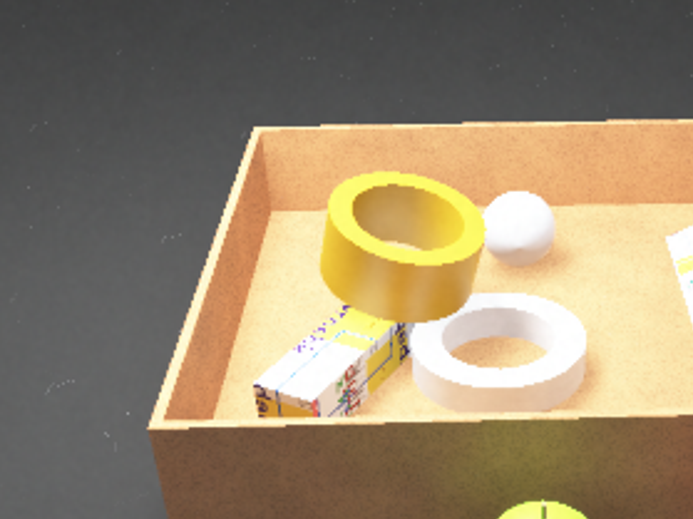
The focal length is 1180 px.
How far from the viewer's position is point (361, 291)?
76.6 centimetres

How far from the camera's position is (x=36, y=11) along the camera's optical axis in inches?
60.33

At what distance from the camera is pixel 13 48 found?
55.69 inches

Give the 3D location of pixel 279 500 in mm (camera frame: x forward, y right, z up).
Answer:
(650, -37, -132)

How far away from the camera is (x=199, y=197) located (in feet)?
3.437

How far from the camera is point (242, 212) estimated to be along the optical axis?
88.1cm

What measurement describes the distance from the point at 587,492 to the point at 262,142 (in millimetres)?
454

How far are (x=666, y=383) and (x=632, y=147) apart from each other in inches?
10.54

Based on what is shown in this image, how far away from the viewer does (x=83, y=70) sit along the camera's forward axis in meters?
1.339

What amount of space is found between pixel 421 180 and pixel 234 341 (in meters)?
0.171

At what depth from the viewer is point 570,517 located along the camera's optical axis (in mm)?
567

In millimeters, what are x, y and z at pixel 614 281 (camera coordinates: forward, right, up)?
(868, 200, -16)

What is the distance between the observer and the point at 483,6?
4.827 ft
